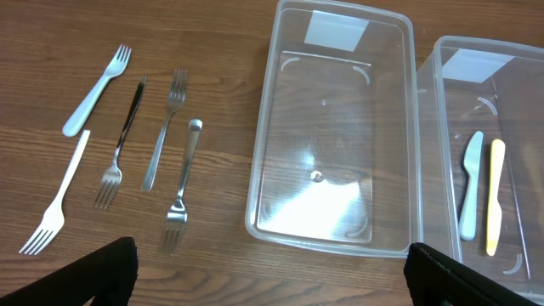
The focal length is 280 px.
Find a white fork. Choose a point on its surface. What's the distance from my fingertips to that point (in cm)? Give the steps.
Where the fingertips would meet: at (270, 251), depth ~ 9.5 cm
White fork: at (116, 67), depth ~ 41.9 cm
Ahead = object depth - fingertip depth = 41.9 - 9.5 = 32.4 cm
Right of the fingertips ~ -23.9 cm
Down from the fingertips ~ -16.6 cm
Distance = sqrt(ahead**2 + right**2 + down**2) = sqrt(32.4**2 + (-23.9)**2 + (-16.6)**2) = 43.5 cm
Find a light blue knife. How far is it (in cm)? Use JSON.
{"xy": [473, 153], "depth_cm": 41.4}
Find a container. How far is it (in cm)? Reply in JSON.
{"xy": [480, 75], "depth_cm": 43.0}
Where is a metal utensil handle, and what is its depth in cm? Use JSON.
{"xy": [195, 124], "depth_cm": 40.4}
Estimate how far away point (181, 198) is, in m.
0.369
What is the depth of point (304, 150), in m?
0.406
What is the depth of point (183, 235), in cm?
35.4
